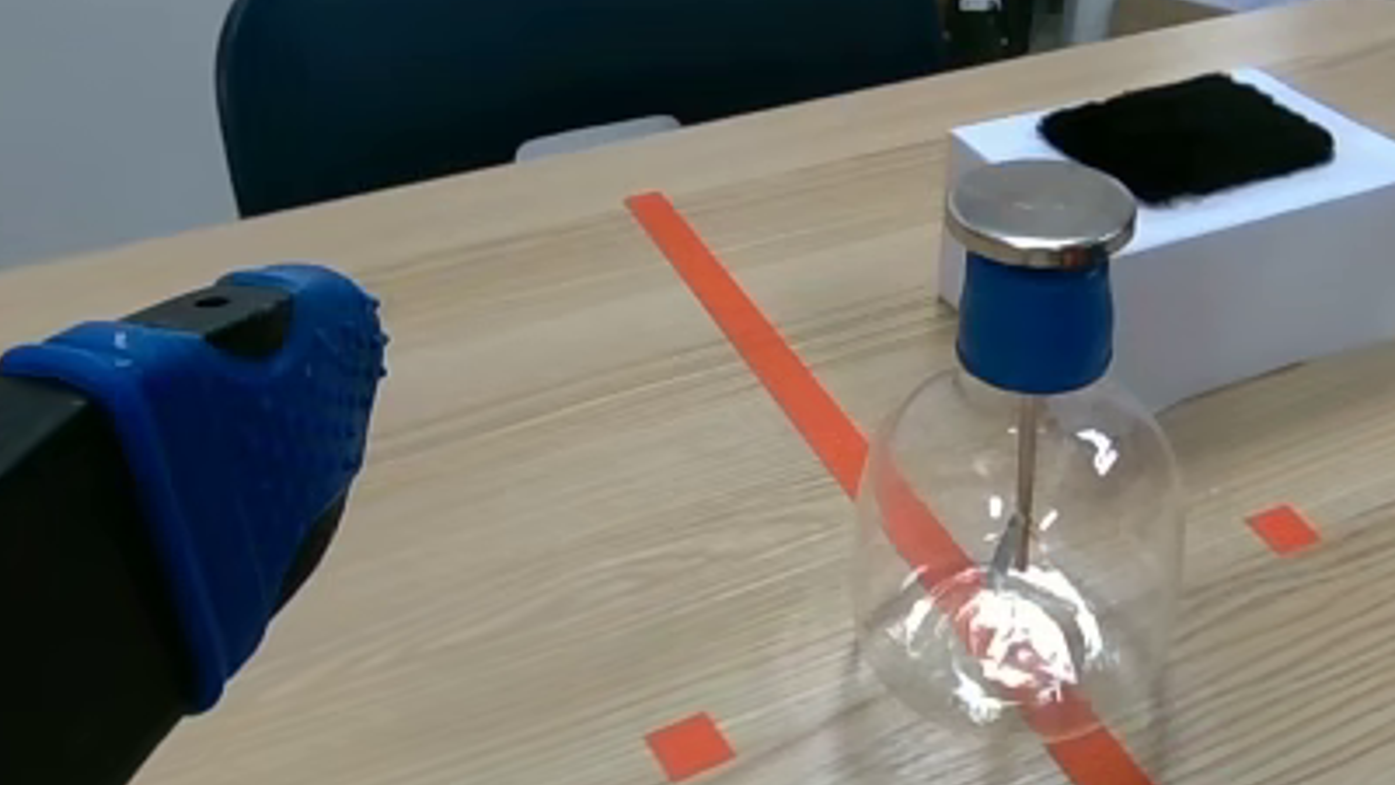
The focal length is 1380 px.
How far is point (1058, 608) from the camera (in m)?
0.36
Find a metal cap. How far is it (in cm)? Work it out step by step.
Pixel: (1037, 214)
Edges: (950, 216), (1135, 216)
Size in pixels = 1135 - 950 = 185 px
Real size: about 4.5 cm
Distance from the camera = focal length * real size / size in pixels = 1380 * 4.5 / 185 = 33.6 cm
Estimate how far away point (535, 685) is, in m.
0.41
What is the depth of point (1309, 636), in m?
0.43
